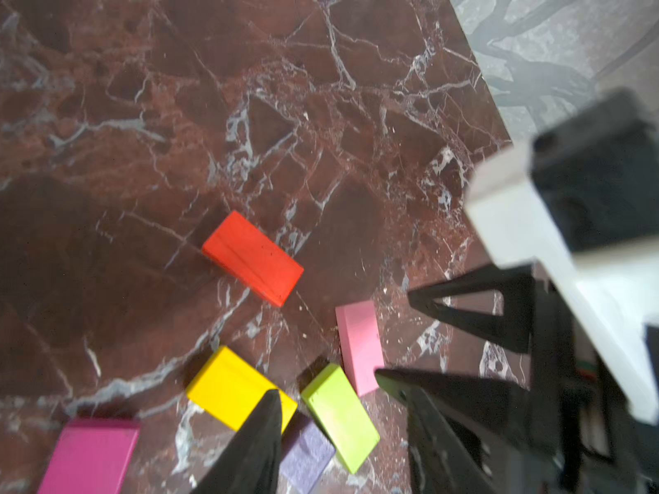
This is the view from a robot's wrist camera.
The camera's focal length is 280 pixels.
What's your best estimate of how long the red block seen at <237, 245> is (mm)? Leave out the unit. 59
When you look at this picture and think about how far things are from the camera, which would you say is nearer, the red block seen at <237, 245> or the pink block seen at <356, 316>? red block
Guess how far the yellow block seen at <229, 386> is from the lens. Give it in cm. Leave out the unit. 15.8
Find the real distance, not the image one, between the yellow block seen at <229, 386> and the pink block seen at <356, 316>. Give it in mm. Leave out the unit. 97
